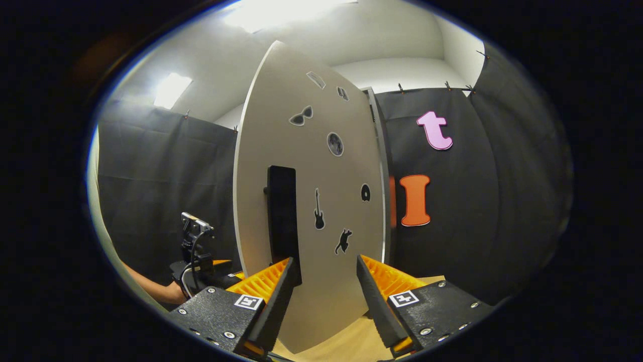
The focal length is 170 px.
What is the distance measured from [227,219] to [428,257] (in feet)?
4.243

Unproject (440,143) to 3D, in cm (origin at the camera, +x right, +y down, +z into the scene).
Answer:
(64.4, -25.6, 67.6)

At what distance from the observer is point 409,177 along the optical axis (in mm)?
751

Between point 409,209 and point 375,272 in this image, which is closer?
point 375,272

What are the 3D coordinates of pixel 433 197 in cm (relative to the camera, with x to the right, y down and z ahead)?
(57.7, 7.2, 68.9)

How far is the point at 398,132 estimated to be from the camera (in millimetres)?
793

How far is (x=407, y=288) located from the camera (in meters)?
0.076

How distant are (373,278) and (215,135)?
4.198ft

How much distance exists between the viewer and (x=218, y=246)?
912mm

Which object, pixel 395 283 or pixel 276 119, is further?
pixel 276 119

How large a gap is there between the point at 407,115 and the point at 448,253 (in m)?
0.927

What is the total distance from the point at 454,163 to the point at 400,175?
33.3cm

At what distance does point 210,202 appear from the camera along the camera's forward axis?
92.2 cm

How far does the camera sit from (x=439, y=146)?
0.679 meters

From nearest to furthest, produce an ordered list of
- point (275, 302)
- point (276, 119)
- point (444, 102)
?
1. point (275, 302)
2. point (276, 119)
3. point (444, 102)

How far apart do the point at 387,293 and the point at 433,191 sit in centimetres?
81.3

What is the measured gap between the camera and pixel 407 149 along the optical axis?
766 mm

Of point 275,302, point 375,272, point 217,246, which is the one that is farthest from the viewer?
point 217,246

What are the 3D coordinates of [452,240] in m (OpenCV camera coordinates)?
(0.707, 0.341, 0.609)

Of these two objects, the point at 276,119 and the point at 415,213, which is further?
the point at 415,213

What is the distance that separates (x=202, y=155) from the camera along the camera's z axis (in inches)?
36.23

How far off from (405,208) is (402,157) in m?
0.313

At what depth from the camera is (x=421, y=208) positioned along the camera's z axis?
0.713 meters
